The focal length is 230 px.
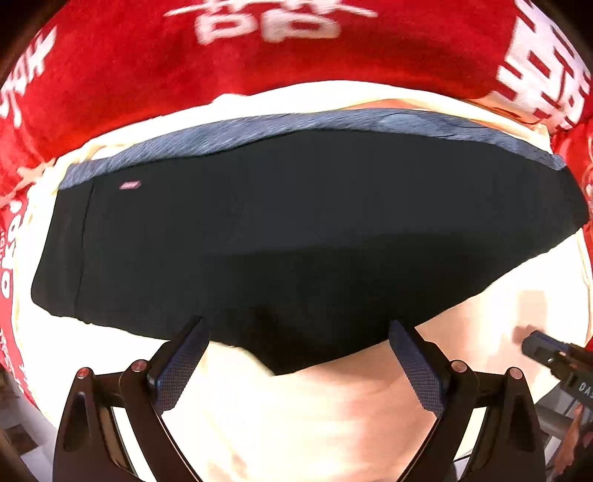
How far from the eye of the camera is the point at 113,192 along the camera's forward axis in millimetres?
200

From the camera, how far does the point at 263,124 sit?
17.6 centimetres

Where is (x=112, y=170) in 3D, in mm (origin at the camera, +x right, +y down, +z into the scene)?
(-242, -102, 210)

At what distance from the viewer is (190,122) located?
0.751ft

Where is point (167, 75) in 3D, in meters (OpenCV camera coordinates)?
(-0.162, -0.214, 0.186)

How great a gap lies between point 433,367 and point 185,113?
1.106 ft

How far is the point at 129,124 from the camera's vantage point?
23.1cm

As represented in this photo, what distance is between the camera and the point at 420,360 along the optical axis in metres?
0.071

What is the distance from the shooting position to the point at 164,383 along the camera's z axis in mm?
61

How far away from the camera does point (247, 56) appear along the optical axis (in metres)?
0.183

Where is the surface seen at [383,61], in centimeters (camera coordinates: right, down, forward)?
(10.1, -22.3, 18.8)

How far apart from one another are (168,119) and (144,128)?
0.134ft

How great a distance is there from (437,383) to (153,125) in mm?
365

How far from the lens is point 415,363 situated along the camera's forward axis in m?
0.075

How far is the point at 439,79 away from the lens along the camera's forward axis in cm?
19.5
